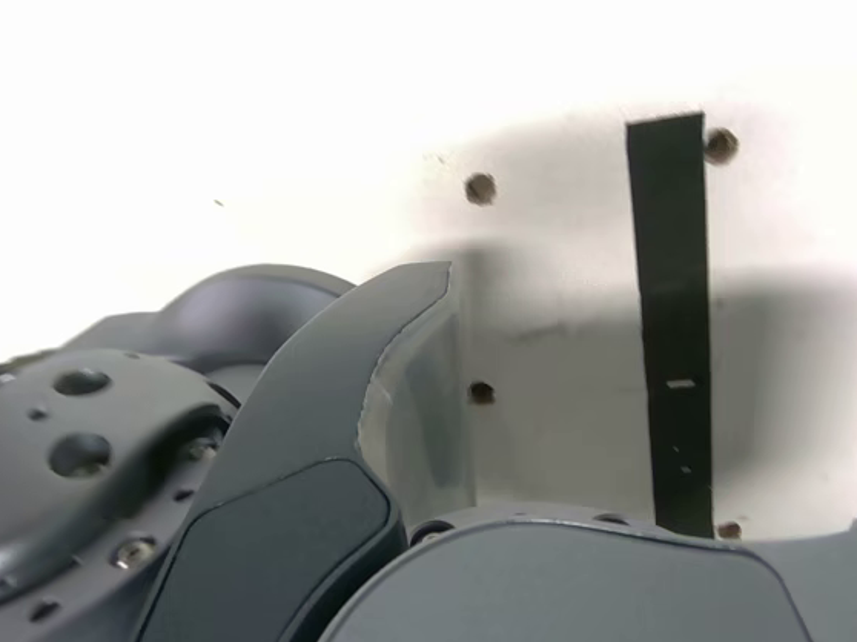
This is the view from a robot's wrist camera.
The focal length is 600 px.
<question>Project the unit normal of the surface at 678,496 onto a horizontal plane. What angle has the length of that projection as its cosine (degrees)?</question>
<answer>89°</answer>
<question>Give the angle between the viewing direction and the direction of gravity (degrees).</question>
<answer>26°</answer>
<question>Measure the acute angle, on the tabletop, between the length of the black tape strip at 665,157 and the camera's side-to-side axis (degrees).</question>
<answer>78°</answer>
